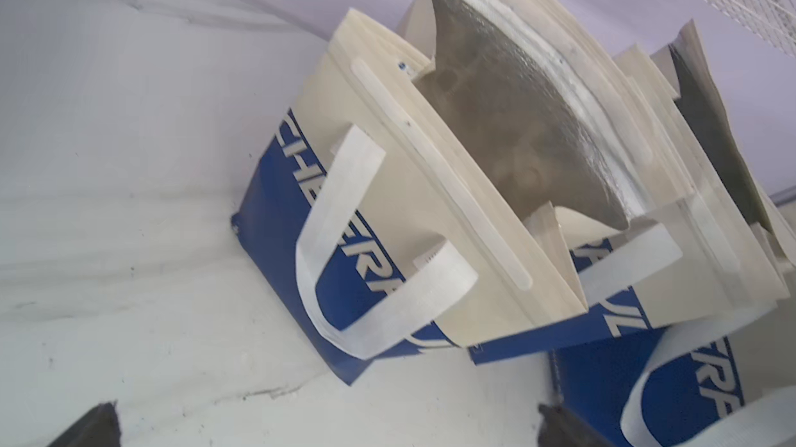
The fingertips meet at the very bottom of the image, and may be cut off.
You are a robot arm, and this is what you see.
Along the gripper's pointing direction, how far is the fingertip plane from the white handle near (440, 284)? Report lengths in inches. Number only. 5.0
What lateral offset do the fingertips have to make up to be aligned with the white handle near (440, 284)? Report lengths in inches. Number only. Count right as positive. 2.3
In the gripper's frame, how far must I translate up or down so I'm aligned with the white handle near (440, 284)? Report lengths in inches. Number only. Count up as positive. -2.5
